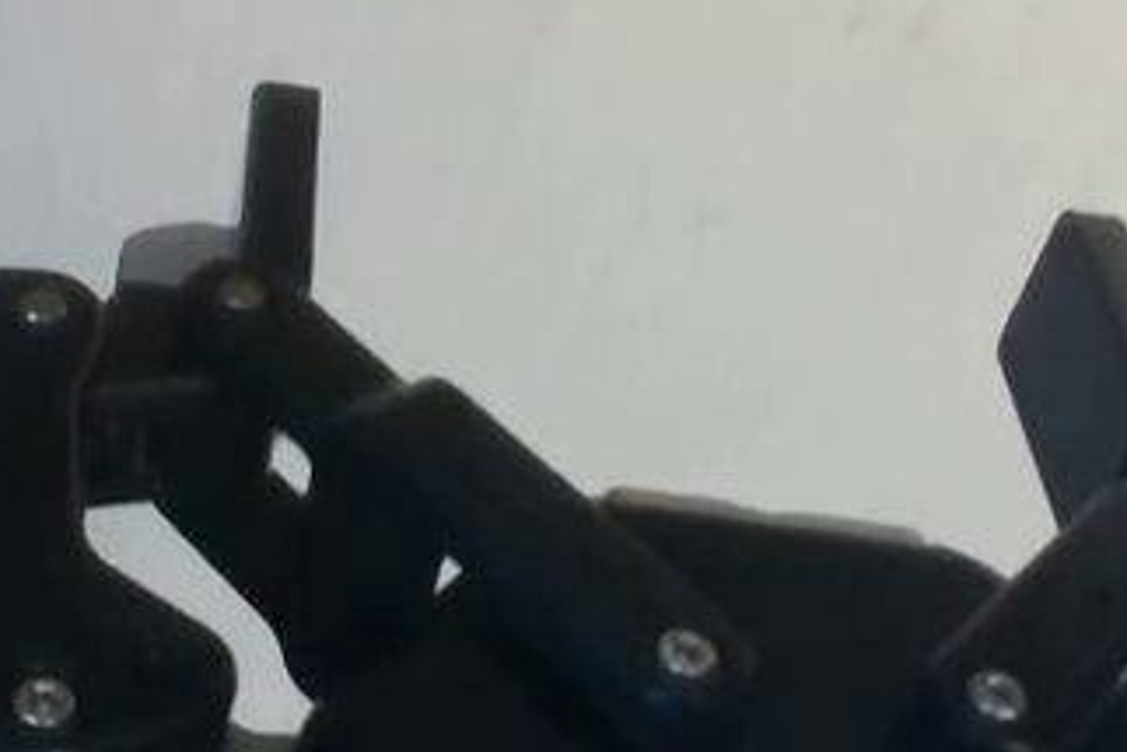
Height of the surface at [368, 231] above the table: 0.000 m
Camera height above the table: 0.514 m
